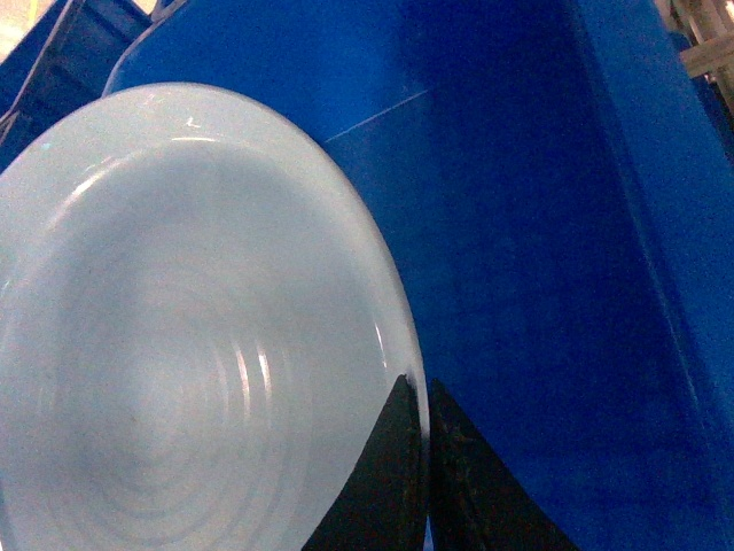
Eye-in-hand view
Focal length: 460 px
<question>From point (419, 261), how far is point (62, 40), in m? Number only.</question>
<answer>0.657</answer>
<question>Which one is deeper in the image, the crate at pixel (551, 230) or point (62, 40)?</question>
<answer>point (62, 40)</answer>
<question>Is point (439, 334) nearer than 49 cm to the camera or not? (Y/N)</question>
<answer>Y.</answer>
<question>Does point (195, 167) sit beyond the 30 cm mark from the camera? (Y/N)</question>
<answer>N.</answer>
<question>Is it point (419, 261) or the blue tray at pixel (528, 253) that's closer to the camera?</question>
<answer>blue tray at pixel (528, 253)</answer>
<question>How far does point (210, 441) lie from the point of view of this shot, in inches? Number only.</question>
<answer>5.0</answer>
